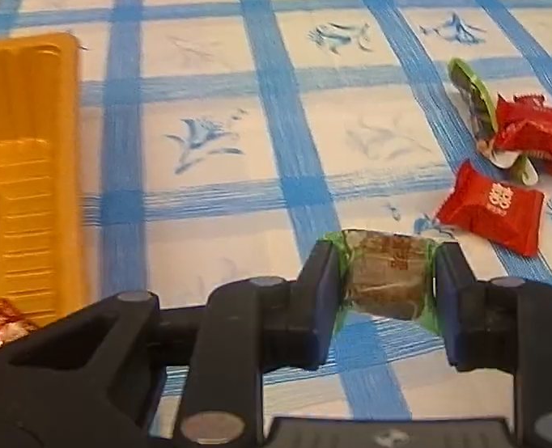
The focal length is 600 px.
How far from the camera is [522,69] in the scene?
1.571 feet

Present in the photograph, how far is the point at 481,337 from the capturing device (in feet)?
0.319

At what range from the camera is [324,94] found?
0.444 m

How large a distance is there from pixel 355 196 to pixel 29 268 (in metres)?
0.206

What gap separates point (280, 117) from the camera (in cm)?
42.6

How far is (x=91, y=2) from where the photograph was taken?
1.683 ft

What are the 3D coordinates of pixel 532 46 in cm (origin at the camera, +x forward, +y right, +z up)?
(50.3, 23.4, 16.0)

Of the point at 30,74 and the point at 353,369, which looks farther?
the point at 30,74

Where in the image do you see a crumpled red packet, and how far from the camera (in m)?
(540, 134), 0.372 m

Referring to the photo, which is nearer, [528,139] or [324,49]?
[528,139]

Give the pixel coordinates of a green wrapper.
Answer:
(386,272)

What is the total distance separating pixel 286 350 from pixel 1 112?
349 millimetres

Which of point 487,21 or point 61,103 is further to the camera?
point 487,21

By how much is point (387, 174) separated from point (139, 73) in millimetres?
204

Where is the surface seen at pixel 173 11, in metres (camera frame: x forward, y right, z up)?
(0.508, -0.095, 0.183)

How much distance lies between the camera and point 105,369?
0.080 m

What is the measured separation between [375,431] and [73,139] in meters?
0.278

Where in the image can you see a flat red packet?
(491, 204)

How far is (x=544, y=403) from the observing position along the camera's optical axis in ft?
0.217

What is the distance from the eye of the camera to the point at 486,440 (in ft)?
0.201
